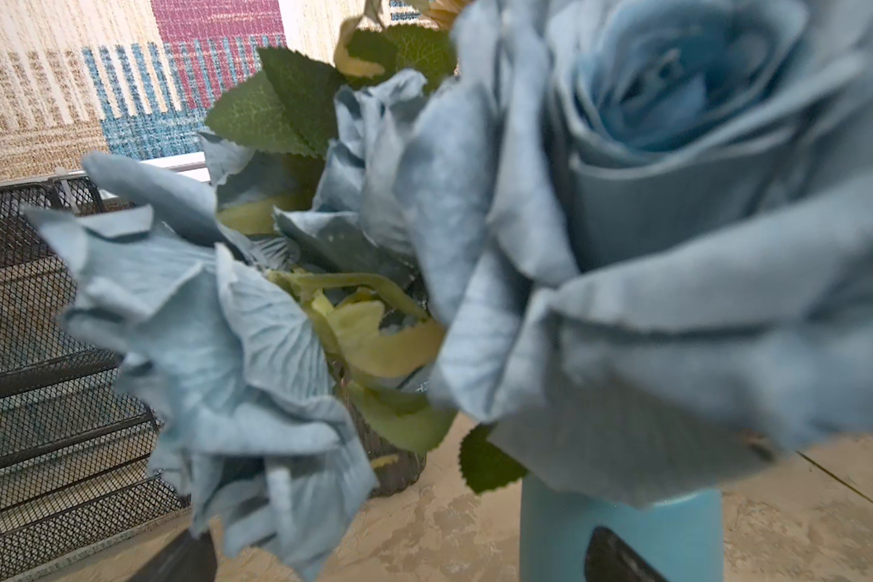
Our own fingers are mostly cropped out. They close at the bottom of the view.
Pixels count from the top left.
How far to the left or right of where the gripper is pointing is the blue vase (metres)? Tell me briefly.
That's 0.096 m to the right.
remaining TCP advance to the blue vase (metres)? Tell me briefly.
Approximately 0.031 m.
